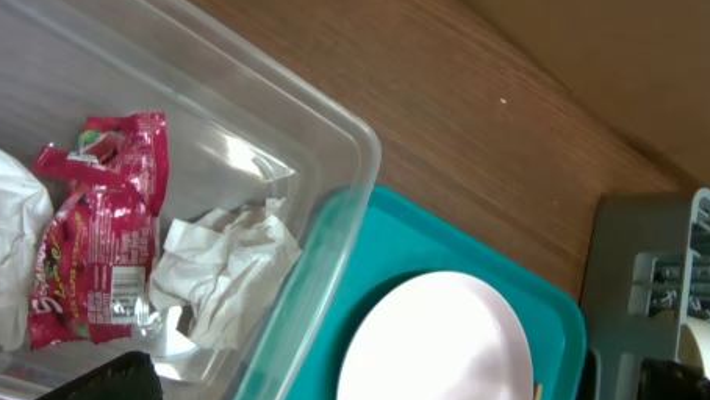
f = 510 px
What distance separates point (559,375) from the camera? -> It's roughly 18.4 inches from the lens.
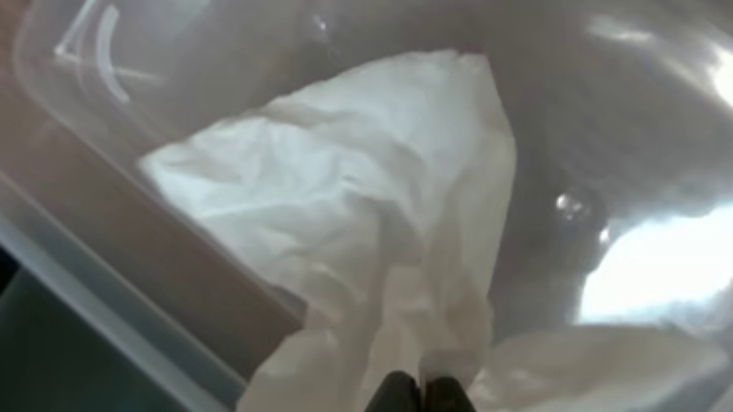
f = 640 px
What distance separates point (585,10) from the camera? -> It's roughly 8.8 inches from the lens.
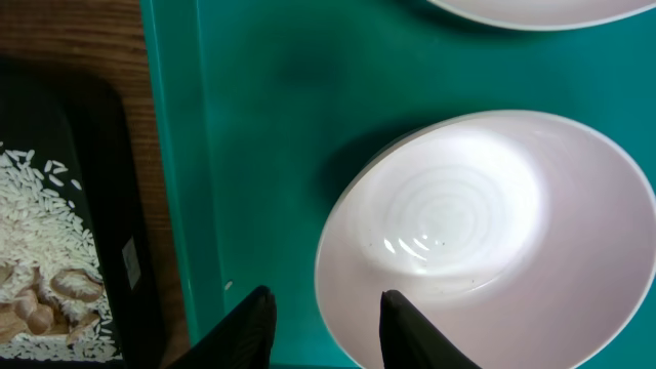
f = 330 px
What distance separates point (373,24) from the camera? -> It's roughly 5.4 inches from the lens.
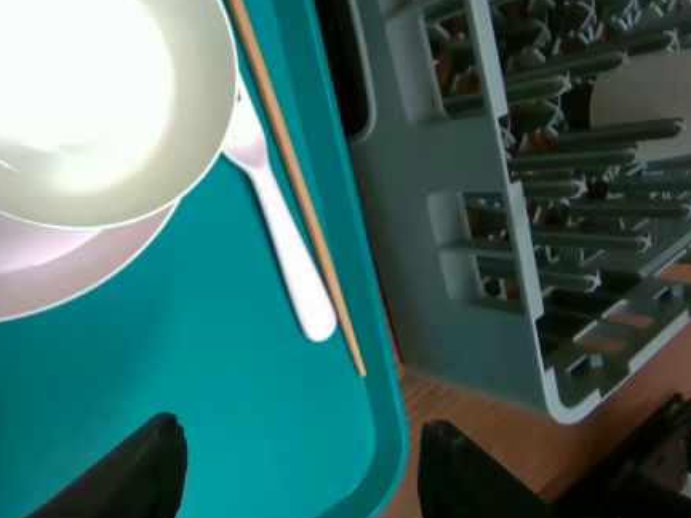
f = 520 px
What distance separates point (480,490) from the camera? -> It's roughly 2.7 inches from the lens.
